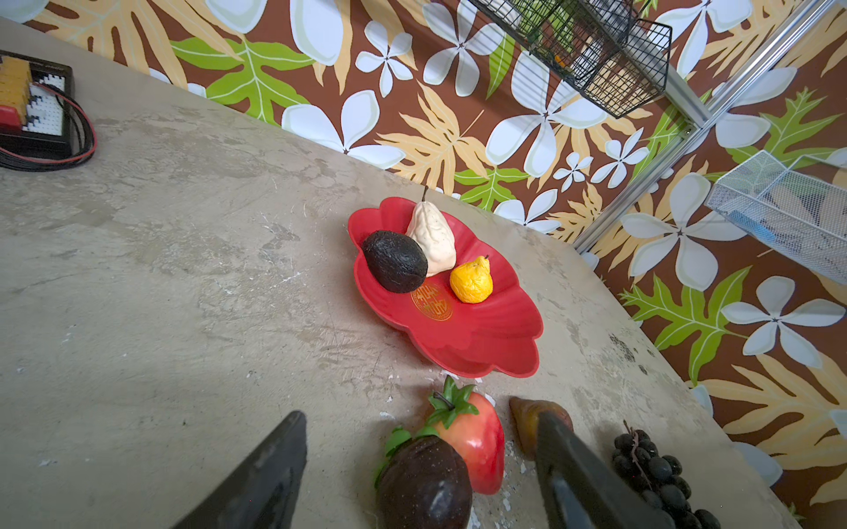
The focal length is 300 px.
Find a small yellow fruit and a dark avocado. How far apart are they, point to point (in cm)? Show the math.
Small yellow fruit: at (472, 283), depth ≈ 37.7 cm
Dark avocado: at (395, 258), depth ≈ 31.1 cm
Gap in the image plane ≈ 9.6 cm
Depth gap = 37.7 - 31.1 = 6.6 cm
Distance = √(gap in the image plane² + depth gap²) = √(9.6² + 6.6²) = 11.6 cm
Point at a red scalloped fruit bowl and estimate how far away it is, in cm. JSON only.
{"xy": [477, 338], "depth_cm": 36.0}
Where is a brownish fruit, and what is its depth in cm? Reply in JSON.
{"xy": [525, 408], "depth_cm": 28.9}
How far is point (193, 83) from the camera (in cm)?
45.6
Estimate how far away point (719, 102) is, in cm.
67.6
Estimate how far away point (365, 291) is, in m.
0.265
